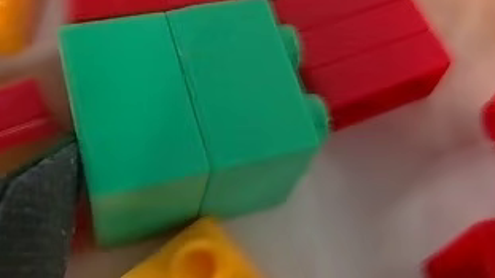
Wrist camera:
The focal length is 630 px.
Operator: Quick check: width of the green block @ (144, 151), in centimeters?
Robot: 1.8 cm wide.
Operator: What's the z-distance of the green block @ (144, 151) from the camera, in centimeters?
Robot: Depth: 9.5 cm.
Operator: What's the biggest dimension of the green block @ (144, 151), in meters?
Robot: Probably 0.036 m.
